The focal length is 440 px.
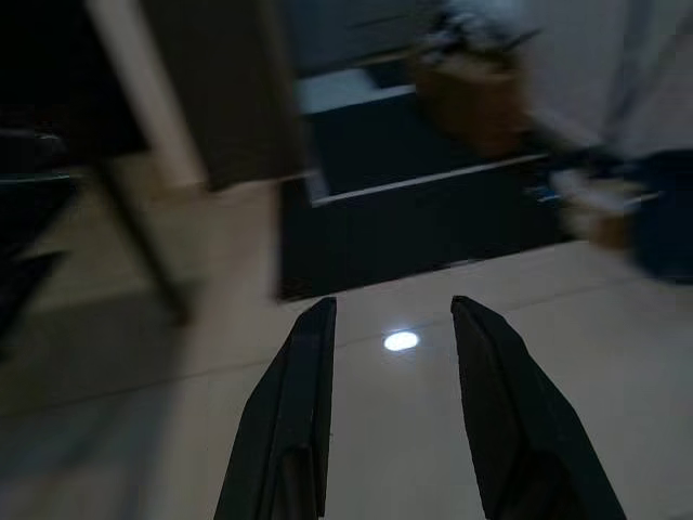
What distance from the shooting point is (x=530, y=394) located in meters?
0.075

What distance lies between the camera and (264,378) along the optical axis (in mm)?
83

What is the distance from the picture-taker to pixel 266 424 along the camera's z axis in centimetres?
6.9

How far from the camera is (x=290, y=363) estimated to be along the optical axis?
8.2 centimetres

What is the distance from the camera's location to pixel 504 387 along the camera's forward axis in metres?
0.077

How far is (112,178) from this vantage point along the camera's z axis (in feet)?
3.430

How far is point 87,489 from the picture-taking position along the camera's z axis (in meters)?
0.929

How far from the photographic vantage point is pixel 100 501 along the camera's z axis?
2.963 ft
